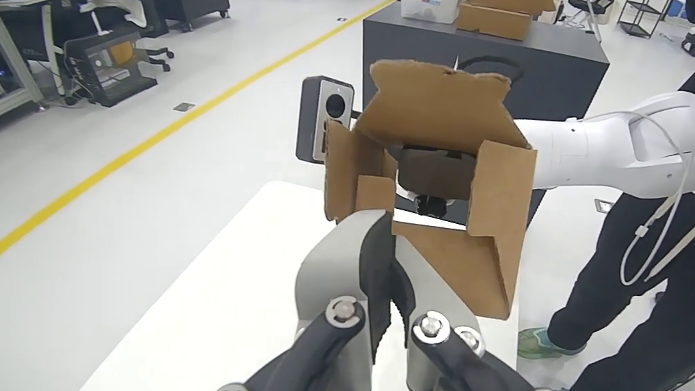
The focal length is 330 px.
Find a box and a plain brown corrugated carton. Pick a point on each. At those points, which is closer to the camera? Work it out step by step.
Box: pixel (512, 25), depth ≈ 94.1 cm
Plain brown corrugated carton: pixel (484, 266), depth ≈ 14.8 cm
Compare the depths: 14.8 < 94.1
Closer to the camera: plain brown corrugated carton
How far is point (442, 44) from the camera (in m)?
0.97
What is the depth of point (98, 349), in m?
1.13
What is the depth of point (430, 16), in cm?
102.9
